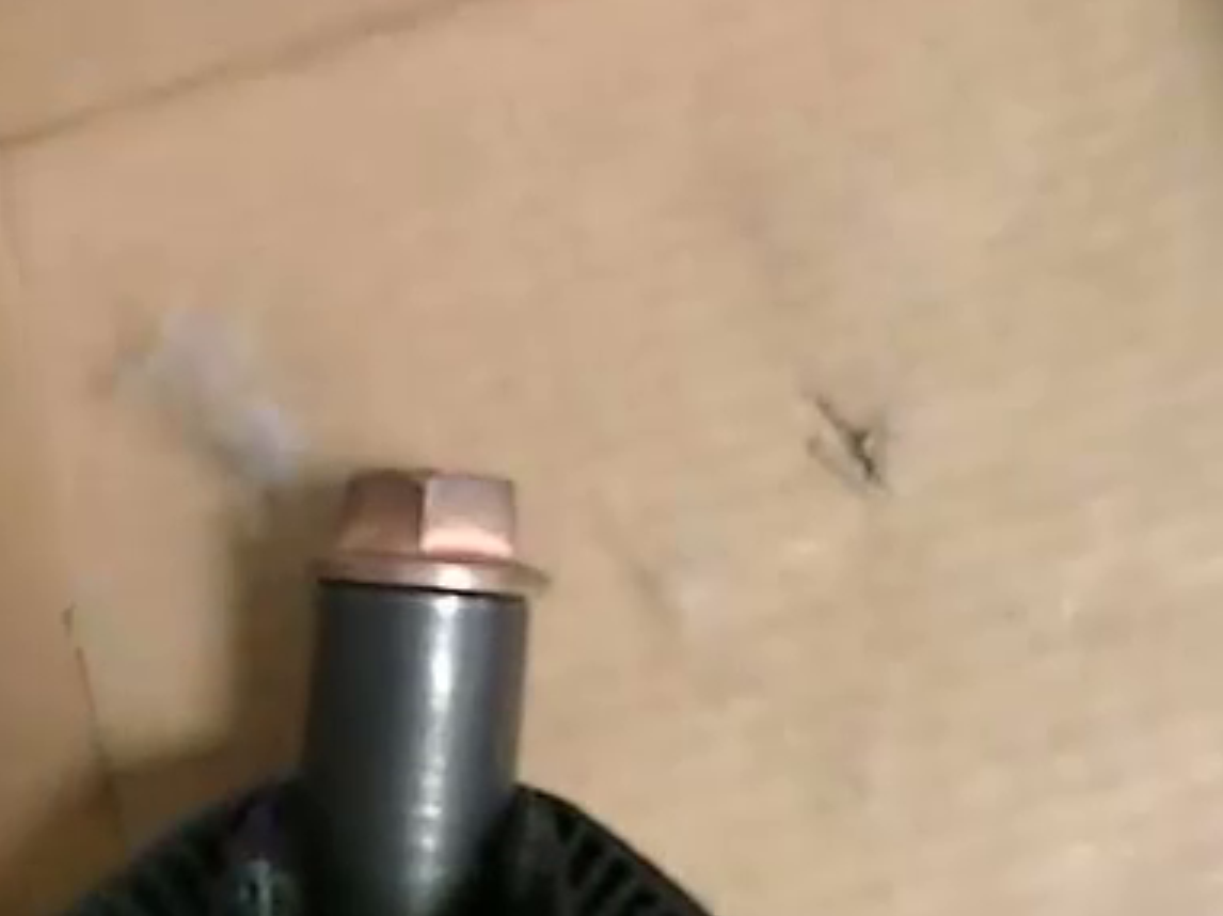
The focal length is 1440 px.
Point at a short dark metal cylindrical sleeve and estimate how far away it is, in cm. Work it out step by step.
Pixel: (414, 715)
Endpoints: (302, 800), (503, 817)
Span in pixels = √((503 - 302)² + (817 - 800)²) = 202 px
Actual span ≈ 1.7 cm
Distance from the camera = focal length × actual span / span in pixels = 1440 × 1.7 / 202 = 12.1 cm
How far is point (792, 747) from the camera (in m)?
0.142
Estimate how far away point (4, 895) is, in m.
0.122
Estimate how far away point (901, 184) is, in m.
0.150
